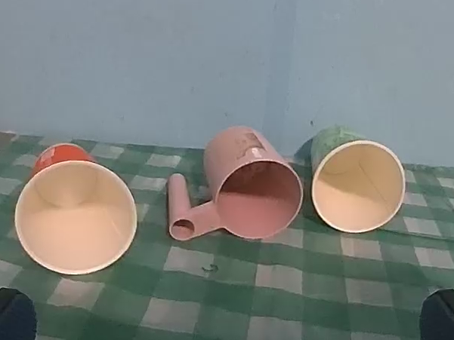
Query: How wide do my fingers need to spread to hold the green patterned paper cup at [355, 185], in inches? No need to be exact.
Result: ~3 inches
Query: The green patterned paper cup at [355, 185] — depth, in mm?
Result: ~443 millimetres
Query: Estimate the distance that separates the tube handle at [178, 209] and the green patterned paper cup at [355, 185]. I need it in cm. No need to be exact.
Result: ~18 centimetres
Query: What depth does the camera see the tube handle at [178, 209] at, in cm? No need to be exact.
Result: ~39 centimetres
